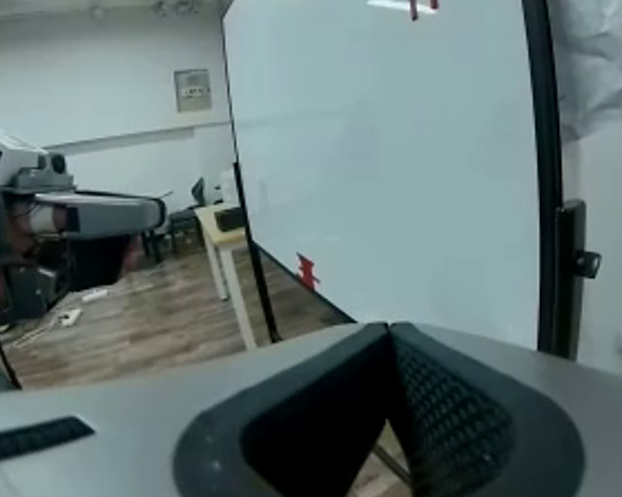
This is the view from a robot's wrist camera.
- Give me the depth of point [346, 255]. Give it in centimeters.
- It's 68.1 cm away.
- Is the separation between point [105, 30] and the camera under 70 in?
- No
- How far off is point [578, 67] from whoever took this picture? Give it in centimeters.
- It's roughly 21.2 cm from the lens.
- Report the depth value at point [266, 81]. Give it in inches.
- Estimated at 32.6 in.
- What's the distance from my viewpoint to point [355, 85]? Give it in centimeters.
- About 48.4 cm from the camera.
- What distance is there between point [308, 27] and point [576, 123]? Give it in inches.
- Roughly 20.6 in in a straight line.
